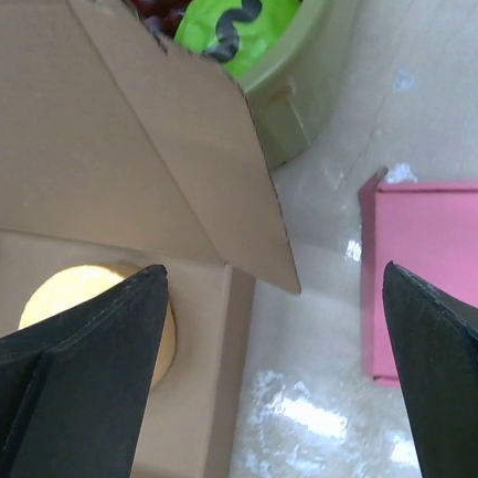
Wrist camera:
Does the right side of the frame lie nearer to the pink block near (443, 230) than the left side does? yes
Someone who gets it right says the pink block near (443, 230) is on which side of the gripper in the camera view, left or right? right
